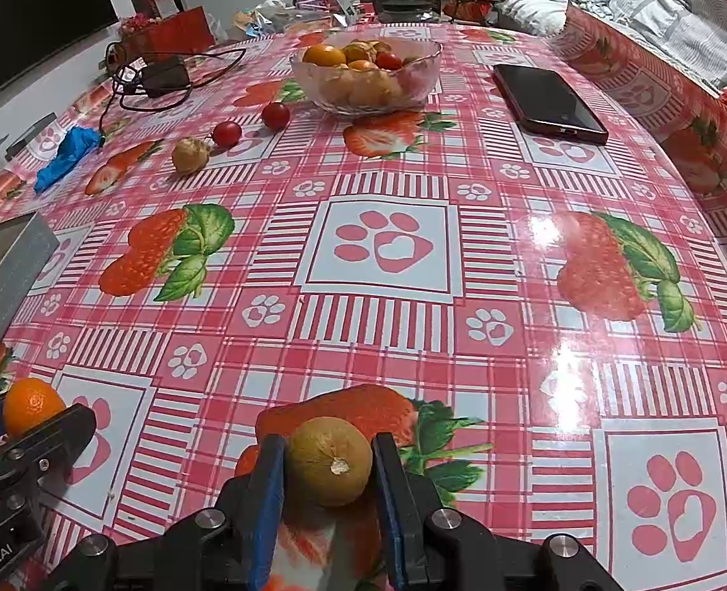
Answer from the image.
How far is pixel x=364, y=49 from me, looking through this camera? The camera is 290 mm from pixel x=364, y=49.
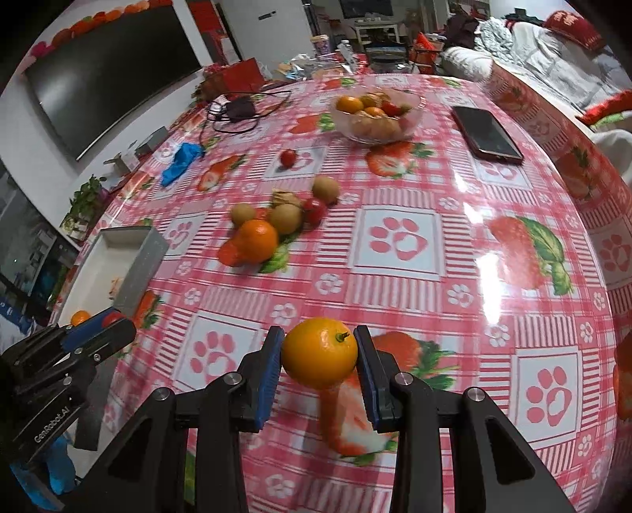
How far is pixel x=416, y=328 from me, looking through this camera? The camera is 146 mm from pixel x=416, y=328.
